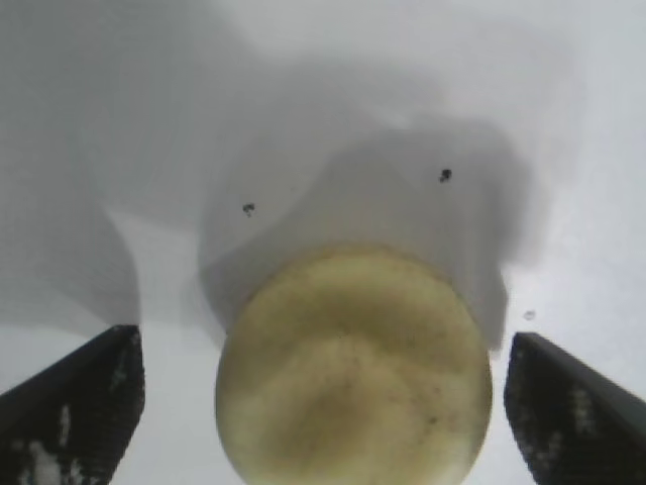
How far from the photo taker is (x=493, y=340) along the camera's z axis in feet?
0.41

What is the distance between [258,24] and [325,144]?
27mm

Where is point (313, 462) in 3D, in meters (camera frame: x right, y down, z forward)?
(-0.002, 0.043, 0.097)

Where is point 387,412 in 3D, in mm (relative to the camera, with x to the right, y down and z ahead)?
(11, 33, 95)

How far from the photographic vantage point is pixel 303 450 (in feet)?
0.32

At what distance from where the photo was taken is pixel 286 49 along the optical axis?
0.10 meters

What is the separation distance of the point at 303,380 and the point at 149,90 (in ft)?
0.21

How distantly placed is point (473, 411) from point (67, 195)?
0.10m

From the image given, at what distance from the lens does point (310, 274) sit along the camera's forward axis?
0.332ft

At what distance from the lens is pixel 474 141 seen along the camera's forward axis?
111 millimetres

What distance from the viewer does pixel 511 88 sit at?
107 millimetres

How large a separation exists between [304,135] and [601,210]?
6.8cm

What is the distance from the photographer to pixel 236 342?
0.332 ft

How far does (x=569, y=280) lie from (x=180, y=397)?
3.87 inches

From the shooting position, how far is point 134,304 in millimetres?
122

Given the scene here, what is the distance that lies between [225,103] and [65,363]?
0.193 feet

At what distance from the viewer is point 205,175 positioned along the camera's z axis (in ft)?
0.37

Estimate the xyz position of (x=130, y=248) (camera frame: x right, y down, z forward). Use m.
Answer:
(-0.044, 0.004, 0.118)
